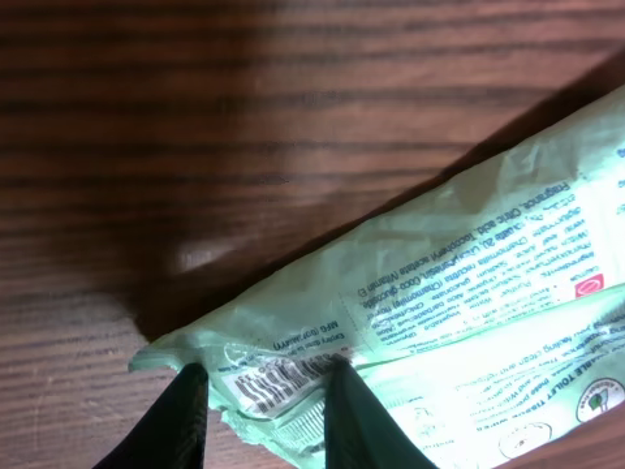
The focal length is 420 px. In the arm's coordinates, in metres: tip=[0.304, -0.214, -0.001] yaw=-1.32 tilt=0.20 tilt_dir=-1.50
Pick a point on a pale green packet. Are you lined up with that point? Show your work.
Pale green packet: at (542, 229)
Where the gripper would land: (255, 385)
Offset right in the picture ≈ 0.057 m
Offset up in the picture ≈ 0.037 m
Picture right, in the arm's axes = (cos(yaw), sin(yaw)) = (cos(-1.32), sin(-1.32)) = (0.248, -0.969)
Picture up, in the arm's axes = (-sin(yaw), cos(yaw)) = (0.969, 0.248)
Move = offset right × picture right + offset up × picture up = 0.057 × (0.248, -0.969) + 0.037 × (0.969, 0.248) = (0.050, -0.046) m
Target = tip + move = (0.304, -0.214) + (0.050, -0.046) = (0.354, -0.260) m
Distance to move = √(0.050² + (-0.046)²) = 0.068 m
Lined up (within 0.02 m)? 0.068 ≥ 0.02, so no
